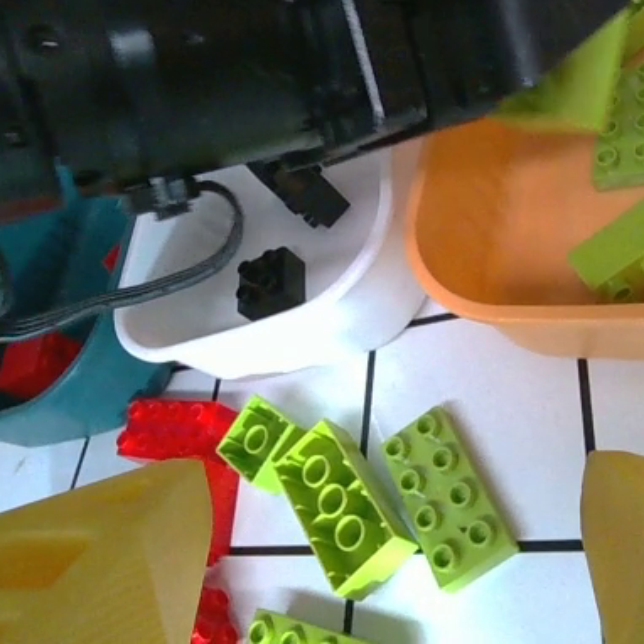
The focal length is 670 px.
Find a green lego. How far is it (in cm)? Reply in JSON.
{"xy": [466, 538], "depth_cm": 24.1}
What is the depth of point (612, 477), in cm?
8.0
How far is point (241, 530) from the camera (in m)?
0.306
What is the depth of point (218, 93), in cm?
13.3
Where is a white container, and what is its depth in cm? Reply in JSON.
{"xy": [364, 297], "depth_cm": 27.6}
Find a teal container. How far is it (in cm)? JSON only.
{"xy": [58, 248], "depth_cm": 50.6}
